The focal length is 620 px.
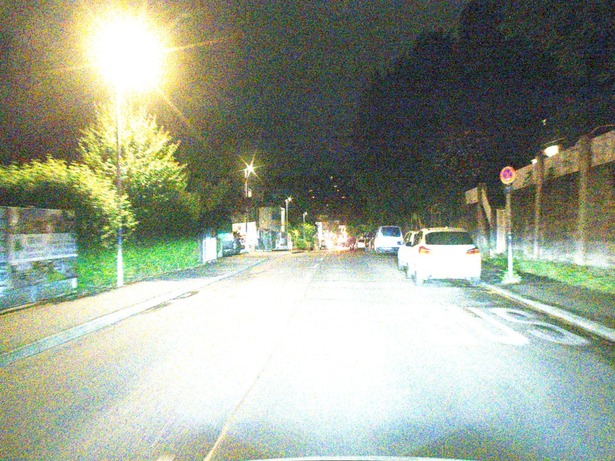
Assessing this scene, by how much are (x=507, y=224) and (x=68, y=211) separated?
15.4m

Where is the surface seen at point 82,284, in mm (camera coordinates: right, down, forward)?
(-5326, 1230, 15012)

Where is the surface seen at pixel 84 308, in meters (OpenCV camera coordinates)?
(-4.29, 1.44, 12.18)

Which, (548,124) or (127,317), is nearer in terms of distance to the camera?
(127,317)

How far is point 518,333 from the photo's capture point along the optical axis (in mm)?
8931

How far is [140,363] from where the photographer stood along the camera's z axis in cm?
740

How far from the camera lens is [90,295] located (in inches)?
567

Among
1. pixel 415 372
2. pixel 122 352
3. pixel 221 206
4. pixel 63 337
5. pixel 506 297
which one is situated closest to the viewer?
pixel 415 372

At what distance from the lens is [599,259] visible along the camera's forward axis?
46.2 feet

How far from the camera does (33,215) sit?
12.9 meters

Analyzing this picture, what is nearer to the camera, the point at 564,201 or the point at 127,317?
the point at 127,317

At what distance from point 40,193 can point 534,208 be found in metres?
14.1

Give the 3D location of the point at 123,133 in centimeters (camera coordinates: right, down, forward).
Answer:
(-535, -269, 1831)

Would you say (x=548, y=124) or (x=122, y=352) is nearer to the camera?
(x=122, y=352)

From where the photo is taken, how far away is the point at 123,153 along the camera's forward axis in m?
18.5

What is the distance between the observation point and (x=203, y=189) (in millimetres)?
27916

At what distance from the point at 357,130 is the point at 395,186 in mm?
7470

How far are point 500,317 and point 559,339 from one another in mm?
2123

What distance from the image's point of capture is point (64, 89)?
83.2 ft

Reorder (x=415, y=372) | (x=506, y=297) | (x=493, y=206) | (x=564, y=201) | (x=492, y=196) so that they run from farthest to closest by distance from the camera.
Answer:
(x=492, y=196) → (x=493, y=206) → (x=564, y=201) → (x=506, y=297) → (x=415, y=372)

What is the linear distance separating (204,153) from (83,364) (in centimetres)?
2185

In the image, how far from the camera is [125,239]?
17554 millimetres

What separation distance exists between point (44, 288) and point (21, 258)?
1.26m
